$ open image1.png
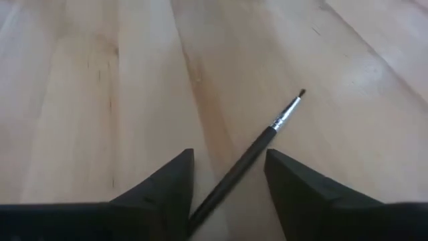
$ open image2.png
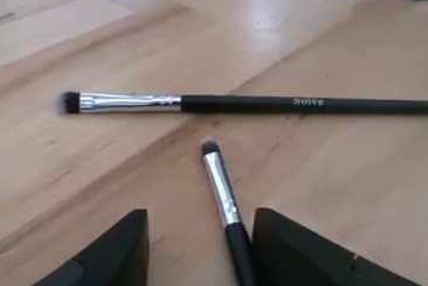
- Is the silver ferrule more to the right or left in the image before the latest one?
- right
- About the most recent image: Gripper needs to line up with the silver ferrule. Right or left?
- left
